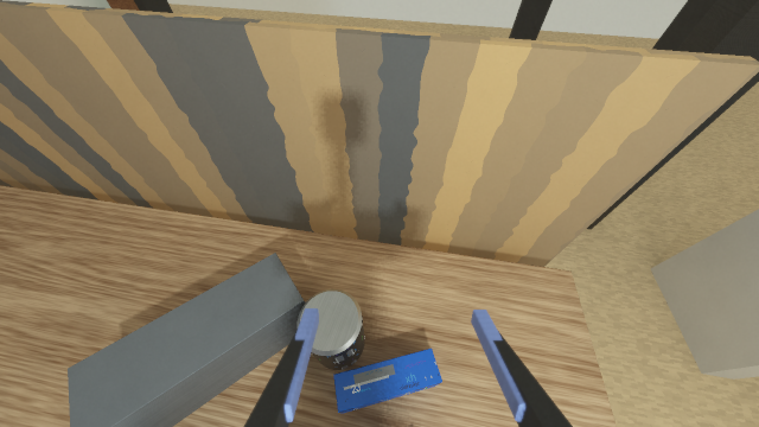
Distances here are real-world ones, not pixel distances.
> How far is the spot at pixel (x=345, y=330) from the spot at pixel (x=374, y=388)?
81 millimeters.
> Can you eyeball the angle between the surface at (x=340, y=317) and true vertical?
90 deg.
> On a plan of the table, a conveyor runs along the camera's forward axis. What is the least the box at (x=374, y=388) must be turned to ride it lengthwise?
76 deg.
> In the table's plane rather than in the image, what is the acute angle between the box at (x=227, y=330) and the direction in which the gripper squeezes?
37 deg.
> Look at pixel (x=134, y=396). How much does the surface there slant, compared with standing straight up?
90 deg.
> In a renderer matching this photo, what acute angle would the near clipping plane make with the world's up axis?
52 deg.
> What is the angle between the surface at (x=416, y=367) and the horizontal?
0 deg.
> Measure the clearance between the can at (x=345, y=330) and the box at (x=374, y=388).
10 millimeters.
